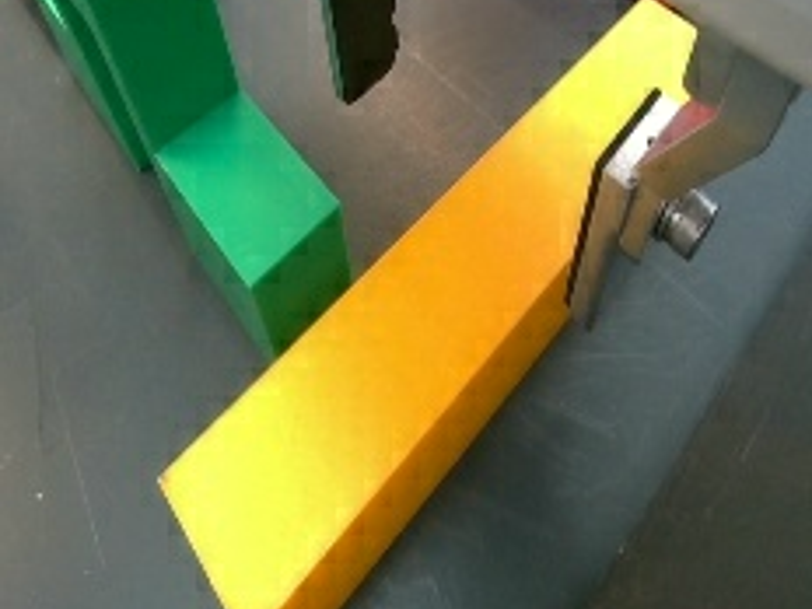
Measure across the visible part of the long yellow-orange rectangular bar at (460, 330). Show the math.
Physical size ≈ 5.0 cm
Opposite edges: (377, 264), (519, 377)
Size in the image = √((519 - 377)² + (377 - 264)²) = 181 px
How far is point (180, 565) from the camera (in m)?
0.15
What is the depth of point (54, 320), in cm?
18.5
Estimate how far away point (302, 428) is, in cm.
12.9
